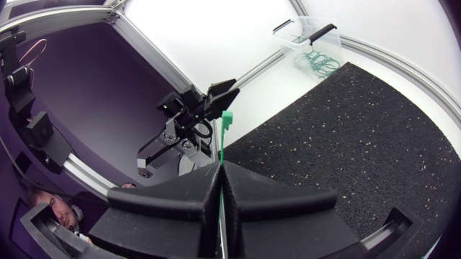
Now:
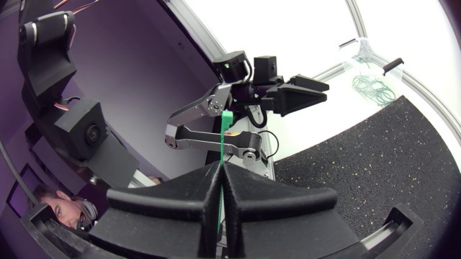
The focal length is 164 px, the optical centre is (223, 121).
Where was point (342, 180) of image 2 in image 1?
[280, 158]
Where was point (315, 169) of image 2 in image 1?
[253, 151]
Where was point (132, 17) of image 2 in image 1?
[95, 39]
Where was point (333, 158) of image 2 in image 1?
[271, 138]
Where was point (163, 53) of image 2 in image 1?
[128, 69]
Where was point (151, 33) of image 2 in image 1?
[115, 51]
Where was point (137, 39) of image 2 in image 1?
[101, 59]
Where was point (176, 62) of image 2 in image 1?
[141, 76]
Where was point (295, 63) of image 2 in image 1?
[235, 56]
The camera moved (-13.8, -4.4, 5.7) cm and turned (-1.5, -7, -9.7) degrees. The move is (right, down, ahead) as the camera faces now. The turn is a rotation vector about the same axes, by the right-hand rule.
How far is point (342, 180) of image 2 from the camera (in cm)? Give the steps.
Match in image 1: (280, 158)
Lens distortion: too large to triangulate
Estimated depth ≈ 33.3 cm
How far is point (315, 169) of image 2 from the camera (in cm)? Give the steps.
Match in image 1: (253, 151)
Lens distortion: too large to triangulate
Estimated depth ≈ 42.0 cm
